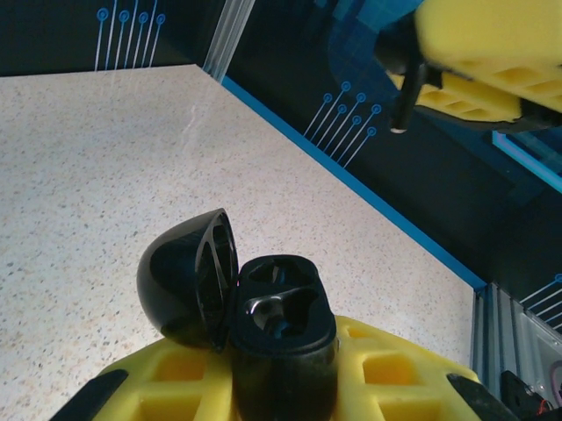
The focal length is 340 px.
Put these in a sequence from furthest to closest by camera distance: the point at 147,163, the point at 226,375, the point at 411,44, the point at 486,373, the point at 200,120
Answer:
1. the point at 200,120
2. the point at 486,373
3. the point at 147,163
4. the point at 411,44
5. the point at 226,375

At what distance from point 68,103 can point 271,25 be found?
418 millimetres

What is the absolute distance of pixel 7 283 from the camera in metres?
0.274

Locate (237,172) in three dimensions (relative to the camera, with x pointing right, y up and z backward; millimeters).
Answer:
(-66, 58, -525)

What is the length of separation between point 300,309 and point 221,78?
77.3 cm

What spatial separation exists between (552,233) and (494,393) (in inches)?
11.93

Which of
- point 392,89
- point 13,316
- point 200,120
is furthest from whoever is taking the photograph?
point 392,89

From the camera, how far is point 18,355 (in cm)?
24.5

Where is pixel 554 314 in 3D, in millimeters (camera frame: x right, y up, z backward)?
(508, -194, -627)

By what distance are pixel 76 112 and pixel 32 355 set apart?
12.72 inches

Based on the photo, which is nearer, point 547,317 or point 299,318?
point 299,318

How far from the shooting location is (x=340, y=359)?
66 millimetres

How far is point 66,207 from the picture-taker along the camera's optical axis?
0.346m

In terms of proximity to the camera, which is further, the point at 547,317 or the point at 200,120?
the point at 547,317

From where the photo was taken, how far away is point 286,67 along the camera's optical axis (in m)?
0.703

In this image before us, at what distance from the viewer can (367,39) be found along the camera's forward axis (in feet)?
2.000

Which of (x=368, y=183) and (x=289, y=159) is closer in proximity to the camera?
(x=289, y=159)

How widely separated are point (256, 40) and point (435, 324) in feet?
2.057

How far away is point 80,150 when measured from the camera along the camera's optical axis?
40.8cm

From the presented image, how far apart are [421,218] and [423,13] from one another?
64.0cm

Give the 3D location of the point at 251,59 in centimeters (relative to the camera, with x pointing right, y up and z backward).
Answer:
(-6.3, 32.5, -73.3)

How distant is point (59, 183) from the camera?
36.2 cm

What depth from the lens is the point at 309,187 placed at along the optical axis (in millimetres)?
592
